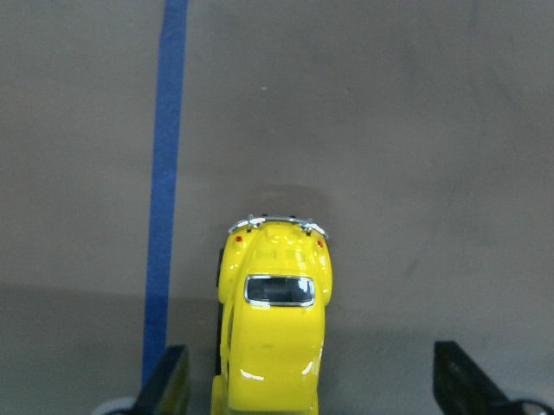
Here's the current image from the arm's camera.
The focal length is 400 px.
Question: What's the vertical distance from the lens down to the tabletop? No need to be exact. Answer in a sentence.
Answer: The lens's height over the tabletop is 171 millimetres.

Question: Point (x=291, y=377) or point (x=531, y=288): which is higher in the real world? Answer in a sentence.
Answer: Of point (x=291, y=377) and point (x=531, y=288), point (x=291, y=377) is higher.

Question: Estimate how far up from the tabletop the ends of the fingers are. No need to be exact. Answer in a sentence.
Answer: The fingertips are 27 millimetres off the tabletop.

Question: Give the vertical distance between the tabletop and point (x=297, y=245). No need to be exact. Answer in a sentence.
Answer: Relative to the tabletop, the height of point (x=297, y=245) is 25 millimetres.

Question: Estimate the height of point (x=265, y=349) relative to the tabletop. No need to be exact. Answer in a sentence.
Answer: Measured up from the tabletop, point (x=265, y=349) is at 42 millimetres.

